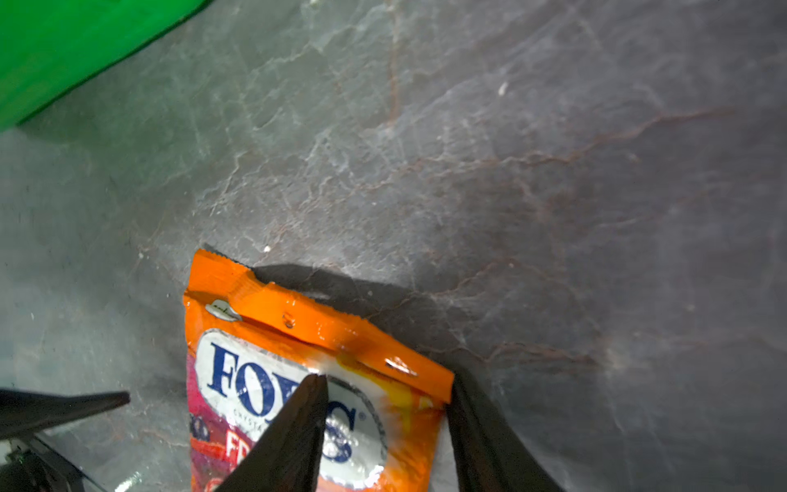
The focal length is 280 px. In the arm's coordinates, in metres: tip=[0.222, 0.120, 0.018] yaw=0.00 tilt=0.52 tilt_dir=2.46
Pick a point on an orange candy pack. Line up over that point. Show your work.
Orange candy pack: at (263, 337)
Where the gripper would land: (389, 396)
Offset right in the picture ≈ -0.048 m
Offset up in the picture ≈ 0.015 m
Picture right, in the arm's axes = (cos(yaw), sin(yaw)) = (cos(0.00), sin(0.00)) = (1.000, 0.000)
Picture up, in the arm's axes = (-sin(yaw), cos(yaw)) = (0.000, 1.000)
Move = offset right × picture right + offset up × picture up = -0.048 × (1.000, 0.000) + 0.015 × (0.000, 1.000) = (-0.048, 0.015) m
Target = tip + move = (0.222, 0.120) + (-0.048, 0.015) = (0.174, 0.135) m
Length of the move = √((-0.048)² + 0.015²) = 0.050 m
Lined up before the move (within 0.02 m)? 0.050 ≥ 0.02, so no
